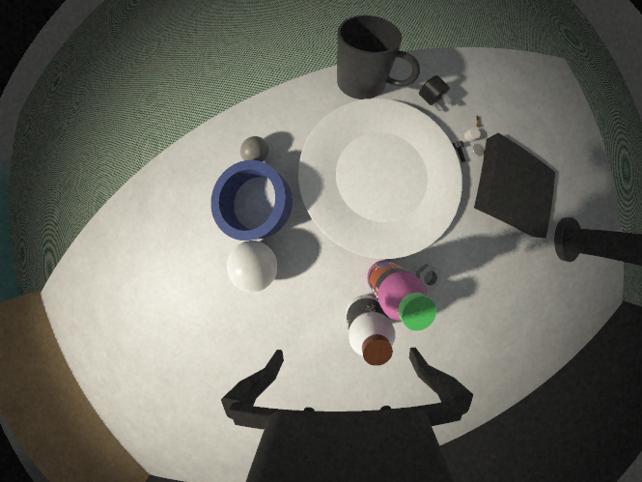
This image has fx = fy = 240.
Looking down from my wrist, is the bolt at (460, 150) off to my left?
No.
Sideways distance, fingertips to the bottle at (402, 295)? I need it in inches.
Right by 2 inches.
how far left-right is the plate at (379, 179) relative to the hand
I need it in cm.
Right by 5 centimetres.
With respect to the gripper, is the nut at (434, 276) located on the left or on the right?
Right.
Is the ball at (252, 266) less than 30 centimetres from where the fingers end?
Yes.
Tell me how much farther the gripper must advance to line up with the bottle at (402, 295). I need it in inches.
2 inches.
